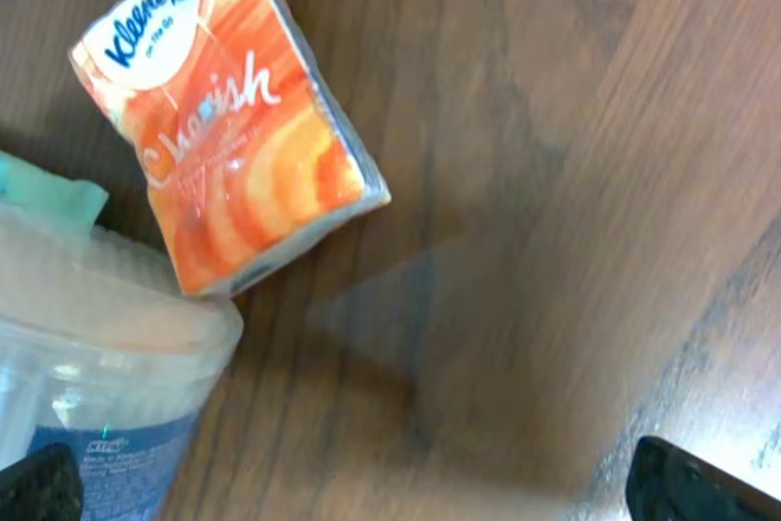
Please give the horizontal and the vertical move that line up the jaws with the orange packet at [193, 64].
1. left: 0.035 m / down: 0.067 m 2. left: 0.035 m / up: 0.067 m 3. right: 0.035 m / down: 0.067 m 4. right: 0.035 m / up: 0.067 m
2
